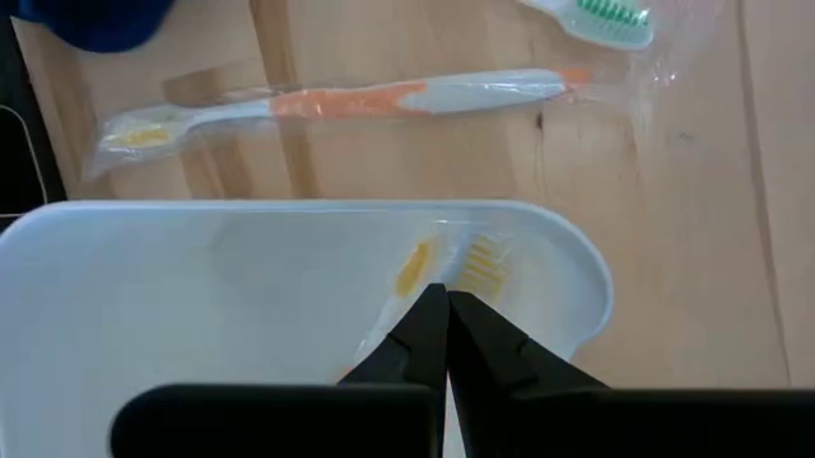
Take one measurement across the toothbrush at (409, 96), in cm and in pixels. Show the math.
Physical size ≈ 19.3 cm
Opposite edges: (102, 133), (590, 75)
Apparent size = √((590 − 102)² + (133 − 75)²) = 491 px
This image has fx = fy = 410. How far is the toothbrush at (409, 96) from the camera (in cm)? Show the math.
Distance from the camera = focal length × physical size / apparent size = 410 × 19.3 / 491 = 16.1 cm
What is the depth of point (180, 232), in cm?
16.3
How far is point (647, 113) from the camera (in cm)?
15.3
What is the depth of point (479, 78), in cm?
15.3
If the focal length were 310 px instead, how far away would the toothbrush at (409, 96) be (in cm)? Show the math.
Distance from the camera = focal length × physical size / apparent size = 310 × 19.3 / 491 = 12.2 cm
